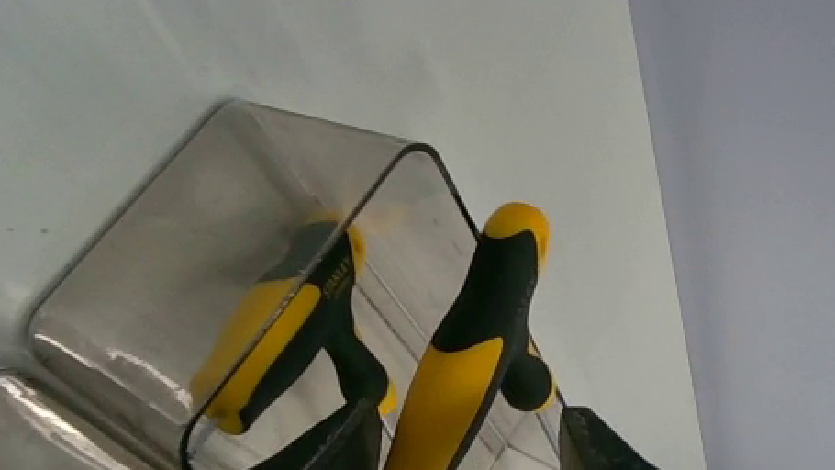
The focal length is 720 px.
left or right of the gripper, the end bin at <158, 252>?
left
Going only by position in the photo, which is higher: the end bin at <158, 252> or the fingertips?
the end bin at <158, 252>
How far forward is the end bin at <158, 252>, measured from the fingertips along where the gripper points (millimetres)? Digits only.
38
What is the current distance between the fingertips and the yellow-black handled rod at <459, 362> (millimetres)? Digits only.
14
